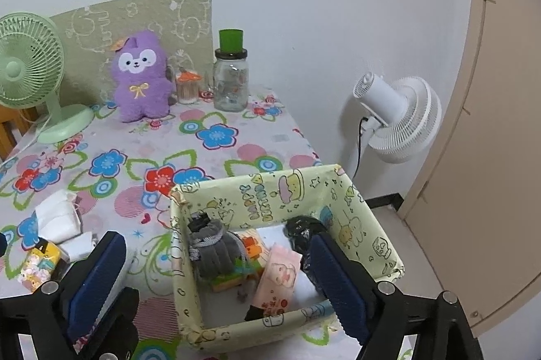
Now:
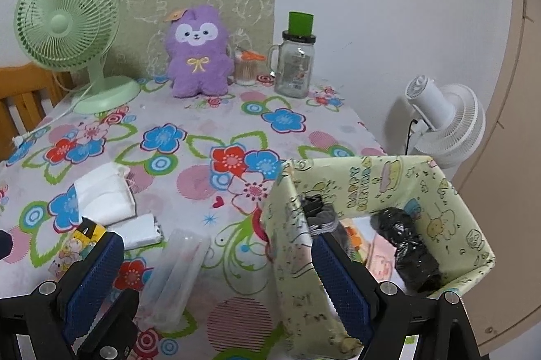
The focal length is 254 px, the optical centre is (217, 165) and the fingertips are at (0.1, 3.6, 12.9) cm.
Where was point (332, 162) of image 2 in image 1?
[220, 183]
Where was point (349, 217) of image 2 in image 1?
[254, 227]
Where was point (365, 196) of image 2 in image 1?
[267, 208]
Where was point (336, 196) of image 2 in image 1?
[233, 211]
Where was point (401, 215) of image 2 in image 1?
[308, 223]
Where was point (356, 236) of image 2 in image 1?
[256, 245]
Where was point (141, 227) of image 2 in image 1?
[82, 243]
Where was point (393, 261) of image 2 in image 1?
[298, 267]
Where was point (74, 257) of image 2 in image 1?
[34, 269]
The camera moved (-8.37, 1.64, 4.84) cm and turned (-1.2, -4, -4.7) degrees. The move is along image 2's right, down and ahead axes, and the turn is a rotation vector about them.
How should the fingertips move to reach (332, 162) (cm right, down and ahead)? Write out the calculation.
Same point in image 1: (220, 183)
Lens distortion: too large to triangulate
Estimated depth ≈ 20.8 cm
Right of the camera ≈ 10.2 cm
Down from the camera ≈ -0.3 cm
From the fingertips = (right, down, depth) − fingertips = (10.2, -0.3, 20.8) − (0.1, 3.6, 12.9) = (10.1, -3.9, 7.9) cm
Between the fingers? no
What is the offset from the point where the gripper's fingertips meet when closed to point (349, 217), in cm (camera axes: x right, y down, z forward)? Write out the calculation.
Same point in image 1: (254, 227)
Lens distortion: too large to triangulate
Estimated depth ≈ 25.4 cm
Right of the camera ≈ 14.9 cm
Down from the camera ≈ 5.8 cm
From the fingertips = (right, down, depth) − fingertips = (14.9, 5.8, 25.4) − (0.1, 3.6, 12.9) = (14.8, 2.2, 12.5) cm
Between the fingers? no
